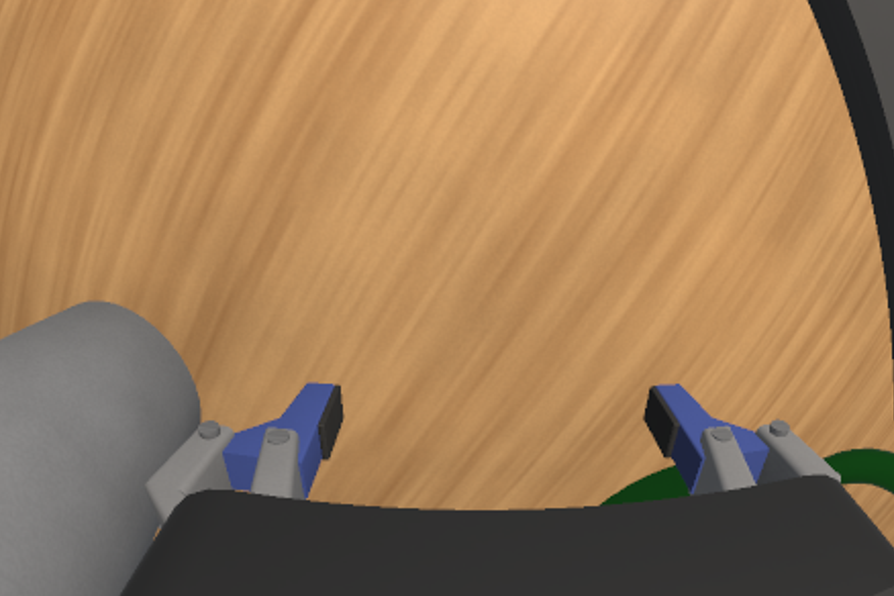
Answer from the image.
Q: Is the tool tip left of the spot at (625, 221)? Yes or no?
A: yes
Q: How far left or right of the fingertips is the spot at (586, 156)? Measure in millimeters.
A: 18 mm to the right or so.
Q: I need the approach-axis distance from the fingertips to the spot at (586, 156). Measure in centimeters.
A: Estimated 0.7 cm.
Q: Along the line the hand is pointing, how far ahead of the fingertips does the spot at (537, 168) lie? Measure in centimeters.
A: It's 0.7 cm.
